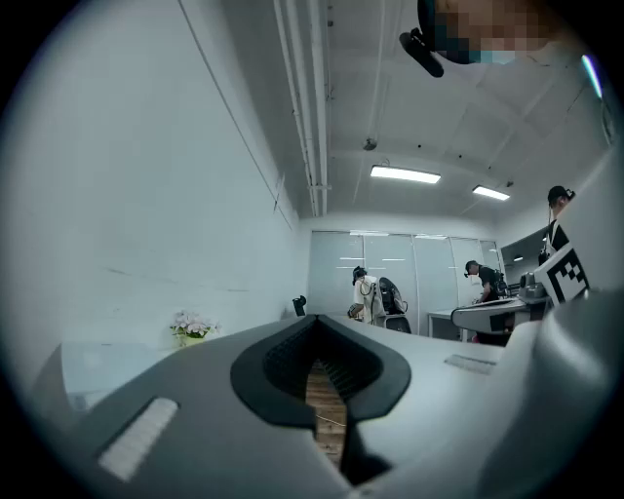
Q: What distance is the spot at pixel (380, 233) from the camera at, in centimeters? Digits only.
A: 289.2
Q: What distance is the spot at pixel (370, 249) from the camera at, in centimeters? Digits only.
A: 281.8
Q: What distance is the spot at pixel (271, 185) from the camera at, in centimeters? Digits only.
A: 155.6
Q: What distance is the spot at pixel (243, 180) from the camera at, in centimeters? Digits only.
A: 102.8
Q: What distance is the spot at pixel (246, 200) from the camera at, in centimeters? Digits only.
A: 109.9
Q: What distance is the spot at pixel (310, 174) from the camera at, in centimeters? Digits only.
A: 200.2
